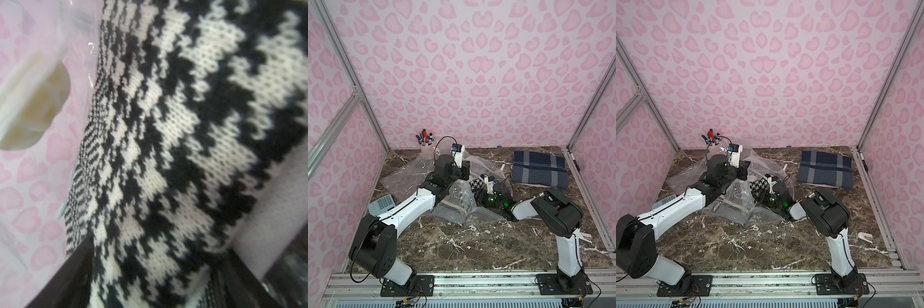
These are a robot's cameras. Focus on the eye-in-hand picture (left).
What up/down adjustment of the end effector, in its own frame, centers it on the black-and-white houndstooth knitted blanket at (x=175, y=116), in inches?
Up 2.5 in

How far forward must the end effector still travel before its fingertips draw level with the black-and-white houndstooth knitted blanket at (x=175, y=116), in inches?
0.2 in

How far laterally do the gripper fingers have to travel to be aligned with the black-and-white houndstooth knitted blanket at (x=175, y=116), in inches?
Right 0.3 in

